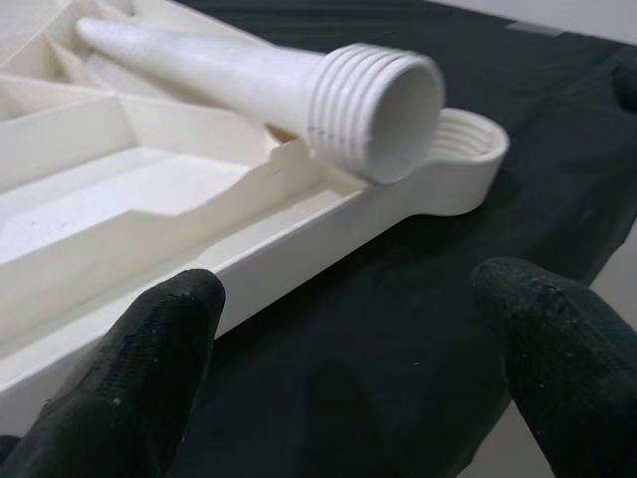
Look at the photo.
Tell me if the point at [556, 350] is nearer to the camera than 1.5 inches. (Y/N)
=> N
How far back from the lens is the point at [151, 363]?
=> 2.6 inches
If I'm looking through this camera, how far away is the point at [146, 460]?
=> 2.4 inches
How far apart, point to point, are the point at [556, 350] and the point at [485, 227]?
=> 6.9 inches
